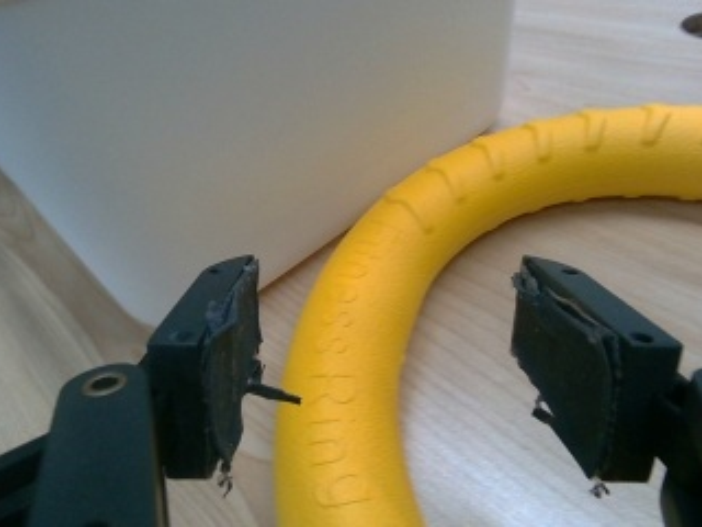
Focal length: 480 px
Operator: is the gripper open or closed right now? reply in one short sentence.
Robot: the gripper is open.
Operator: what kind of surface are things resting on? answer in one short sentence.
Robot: they're on a light wood-grain surface.
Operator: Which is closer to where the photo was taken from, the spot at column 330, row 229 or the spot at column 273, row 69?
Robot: spot at column 273, row 69
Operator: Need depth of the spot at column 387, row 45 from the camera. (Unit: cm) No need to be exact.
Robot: 20
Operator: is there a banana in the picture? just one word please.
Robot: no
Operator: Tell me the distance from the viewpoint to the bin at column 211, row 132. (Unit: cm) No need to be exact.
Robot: 16
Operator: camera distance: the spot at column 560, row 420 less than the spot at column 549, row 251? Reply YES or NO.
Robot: YES
